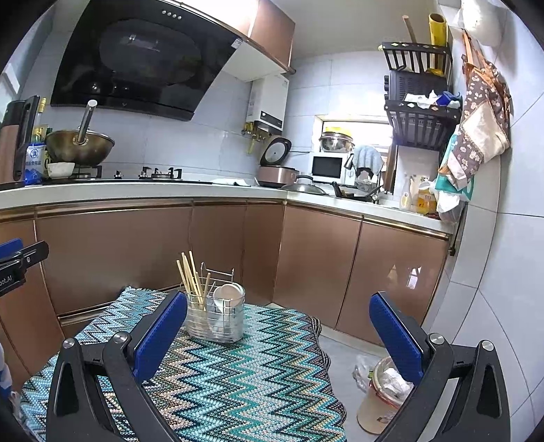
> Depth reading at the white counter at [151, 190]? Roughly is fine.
The depth is 60 cm.
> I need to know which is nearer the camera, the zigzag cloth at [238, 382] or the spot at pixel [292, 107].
The zigzag cloth at [238, 382] is the nearer one.
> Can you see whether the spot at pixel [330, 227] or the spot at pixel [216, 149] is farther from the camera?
It's the spot at pixel [216, 149].
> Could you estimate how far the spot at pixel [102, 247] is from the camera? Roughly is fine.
That's 49 cm.
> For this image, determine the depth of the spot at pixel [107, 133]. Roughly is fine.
Close to 82 cm.
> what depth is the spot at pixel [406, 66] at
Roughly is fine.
The spot at pixel [406, 66] sits about 79 cm away.
